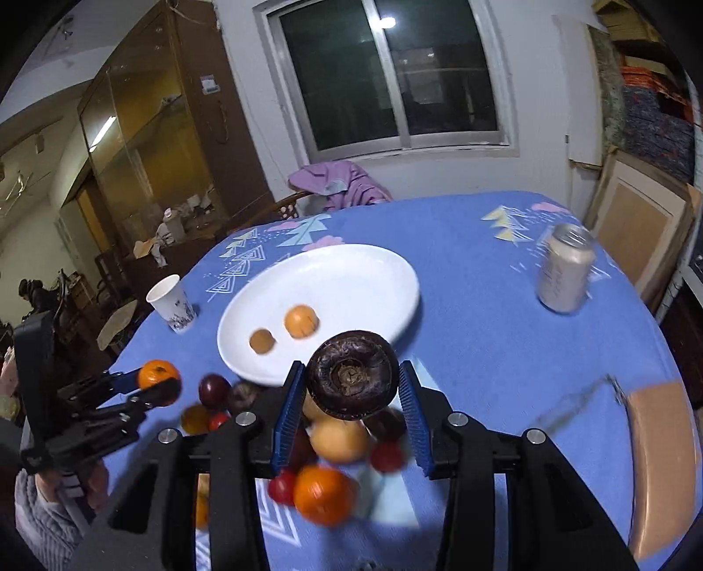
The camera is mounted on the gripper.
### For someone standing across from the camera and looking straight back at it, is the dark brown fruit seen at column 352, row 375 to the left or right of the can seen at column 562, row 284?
Right.

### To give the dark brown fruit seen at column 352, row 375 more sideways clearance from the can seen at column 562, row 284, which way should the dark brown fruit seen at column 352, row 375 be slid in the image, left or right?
Left.

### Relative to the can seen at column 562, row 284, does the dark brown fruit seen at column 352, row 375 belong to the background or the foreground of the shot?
The foreground.

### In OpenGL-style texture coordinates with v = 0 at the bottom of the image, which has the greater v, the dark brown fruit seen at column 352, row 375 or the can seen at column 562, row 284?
The can.

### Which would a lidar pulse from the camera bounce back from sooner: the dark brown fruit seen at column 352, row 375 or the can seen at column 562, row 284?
The dark brown fruit.

